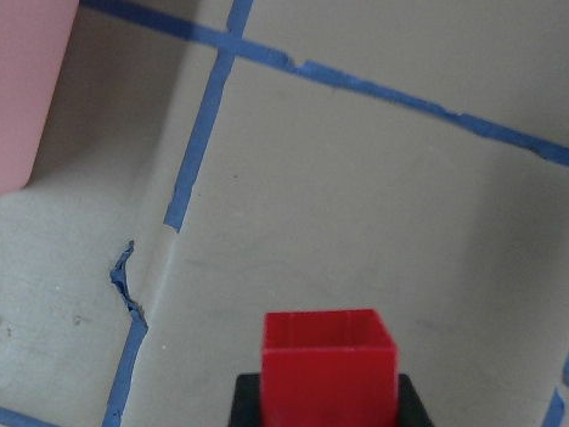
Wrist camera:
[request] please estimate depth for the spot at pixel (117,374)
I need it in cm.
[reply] I'd estimate 32 cm.
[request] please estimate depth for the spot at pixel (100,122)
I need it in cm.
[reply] I'd estimate 30 cm.
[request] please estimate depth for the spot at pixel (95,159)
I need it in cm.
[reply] I'd estimate 31 cm.
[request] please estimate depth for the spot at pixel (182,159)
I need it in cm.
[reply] I'd estimate 31 cm.
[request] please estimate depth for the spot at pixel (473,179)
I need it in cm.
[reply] I'd estimate 30 cm.
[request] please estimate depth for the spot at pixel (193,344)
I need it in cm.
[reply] I'd estimate 32 cm.
